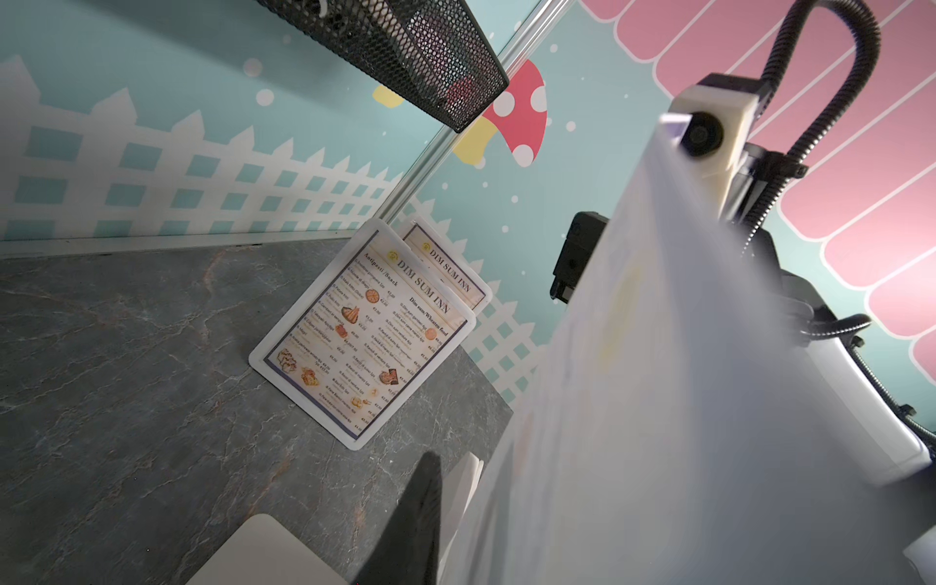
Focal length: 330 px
<question>How far ahead of the fingertips, along the gripper's axis, is the menu located at [381, 320] (cm)? Round it. Just the number.</question>
<answer>26</answer>
<question>With respect to the gripper, is the menu located at [381, 320] located on the left or on the right?</question>
<answer>left</answer>
